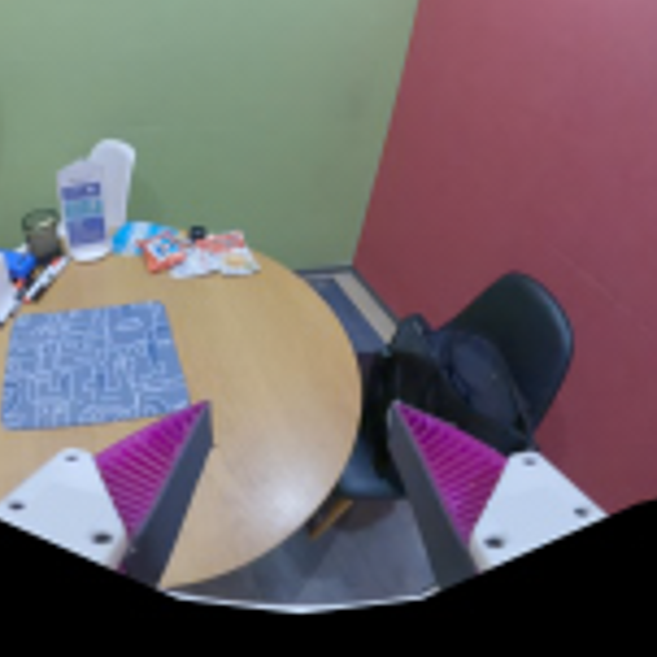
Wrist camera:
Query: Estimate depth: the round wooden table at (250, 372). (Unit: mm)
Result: Close to 594mm.
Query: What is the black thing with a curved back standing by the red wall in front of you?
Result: A chair
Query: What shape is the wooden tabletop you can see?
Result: The wooden tabletop is round.
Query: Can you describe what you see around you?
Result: I'm looking at a corner where a green wall meets a red wall, with a wooden table in front of me. On the table are a patterned mat, some colourful packets, a dark cup and white containers. A black chair with dark items on its seat stands beside the table.
